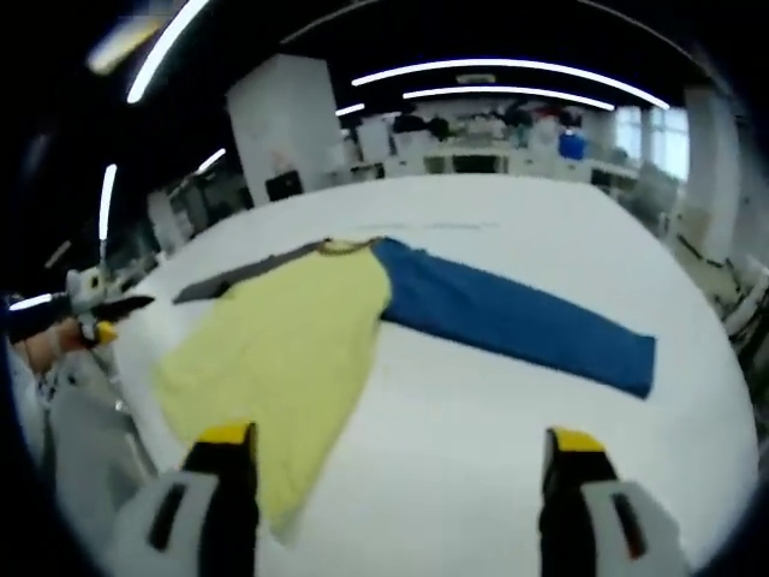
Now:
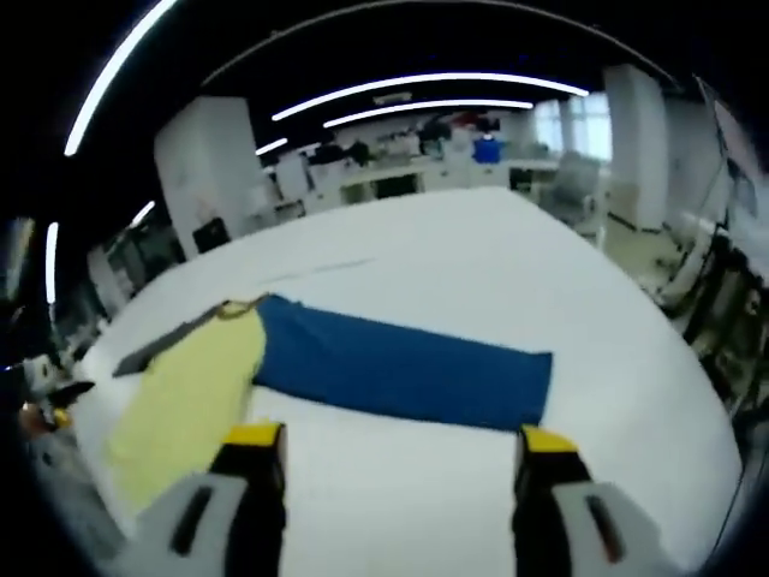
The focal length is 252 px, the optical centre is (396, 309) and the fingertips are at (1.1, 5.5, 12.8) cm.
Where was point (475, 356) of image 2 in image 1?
[597, 325]
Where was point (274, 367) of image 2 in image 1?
[405, 305]
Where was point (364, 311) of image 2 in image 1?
[492, 268]
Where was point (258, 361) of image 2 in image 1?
[388, 297]
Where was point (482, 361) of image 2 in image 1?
[599, 331]
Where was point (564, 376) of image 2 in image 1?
[665, 360]
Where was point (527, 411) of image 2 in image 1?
[639, 378]
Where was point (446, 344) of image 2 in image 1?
[571, 310]
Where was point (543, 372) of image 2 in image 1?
[649, 351]
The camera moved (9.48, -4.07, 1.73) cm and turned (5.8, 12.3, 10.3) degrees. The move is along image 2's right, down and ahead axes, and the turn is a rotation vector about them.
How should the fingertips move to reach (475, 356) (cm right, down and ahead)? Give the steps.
In image 1: (597, 325)
Lens distortion: too large to triangulate
Depth by eye ≈ 23.7 cm
Right of the camera ≈ 7.7 cm
Down from the camera ≈ 4.6 cm
From the fingertips = (right, down, depth) − fingertips = (7.7, 4.6, 23.7) − (1.1, 5.5, 12.8) = (6.6, -0.9, 10.9) cm
Would closing now pinch that exact spot? no
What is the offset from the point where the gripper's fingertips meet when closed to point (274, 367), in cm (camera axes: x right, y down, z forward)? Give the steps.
In image 1: (405, 305)
Lens distortion: too large to triangulate
Depth by eye ≈ 27.0 cm
Right of the camera ≈ -14.5 cm
Down from the camera ≈ 6.8 cm
From the fingertips = (right, down, depth) − fingertips = (-14.5, 6.8, 27.0) − (1.1, 5.5, 12.8) = (-15.6, 1.3, 14.2) cm
Would closing now pinch that exact spot? no
